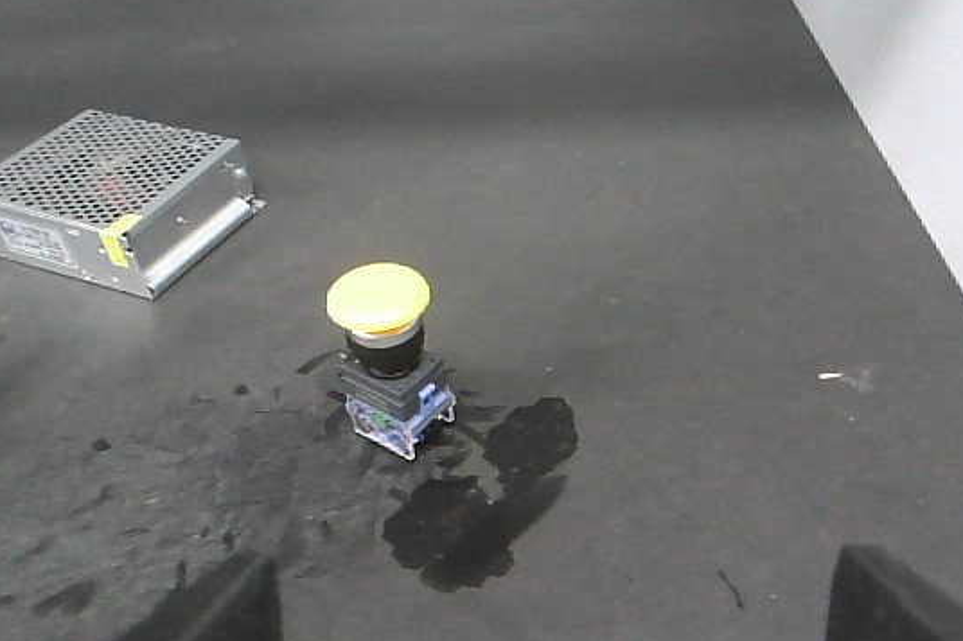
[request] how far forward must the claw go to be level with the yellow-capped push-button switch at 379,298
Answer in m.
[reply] 0.224 metres along the approach axis.
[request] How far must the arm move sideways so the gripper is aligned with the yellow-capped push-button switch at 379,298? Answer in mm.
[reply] Approximately 64 millimetres to the left.
